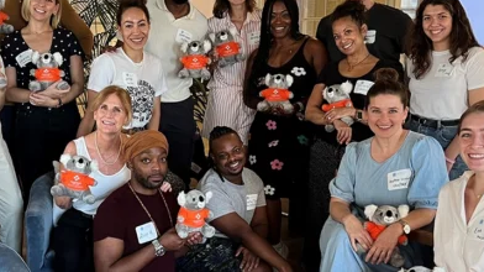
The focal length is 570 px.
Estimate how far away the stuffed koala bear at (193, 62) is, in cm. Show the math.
Opposite edges: (195, 40), (195, 79)
Actual size: about 20.7 cm
Size in the image = 79 - 40 = 39 px
Depth = focal length * actual size / size in the image = 570 * 20.7 / 39 = 302.5 cm
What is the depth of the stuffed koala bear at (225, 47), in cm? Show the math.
Opposite edges: (222, 30), (231, 65)
Actual size: about 19.7 cm
Size in the image = sqrt((231 - 222)^2 + (65 - 30)^2) = 36 px
Depth = focal length * actual size / size in the image = 570 * 19.7 / 36 = 311.9 cm
